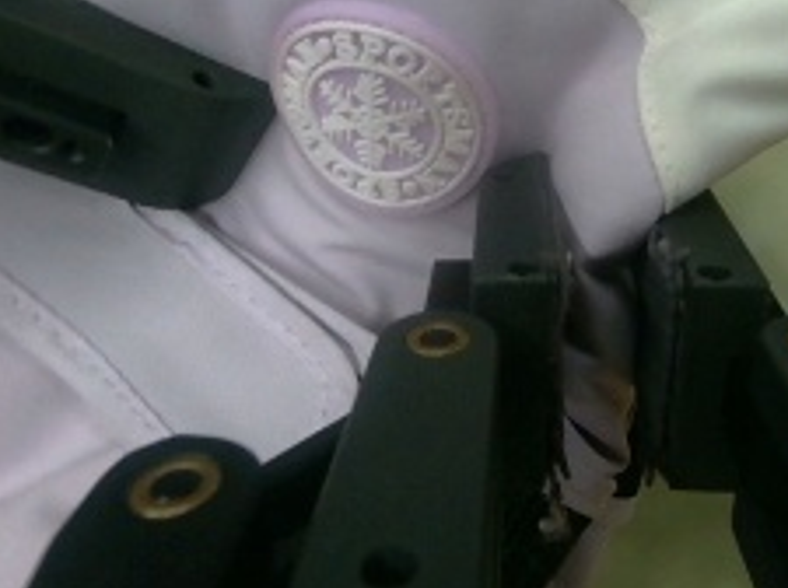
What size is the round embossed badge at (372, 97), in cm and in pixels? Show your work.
Actual span ≈ 2.6 cm
Edges: (293, 18), (464, 189)
Apparent span = √((464 - 293)² + (189 - 18)²) = 242 px
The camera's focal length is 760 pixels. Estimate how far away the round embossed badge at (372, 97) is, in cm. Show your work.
Distance from the camera = focal length · actual span / apparent span = 760 · 2.6 / 242 = 8.2 cm
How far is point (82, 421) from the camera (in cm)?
8.4
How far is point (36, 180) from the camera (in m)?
0.10
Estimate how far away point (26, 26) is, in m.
0.09
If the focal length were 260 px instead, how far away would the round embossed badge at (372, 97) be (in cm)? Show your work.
Distance from the camera = focal length · actual span / apparent span = 260 · 2.6 / 242 = 2.8 cm
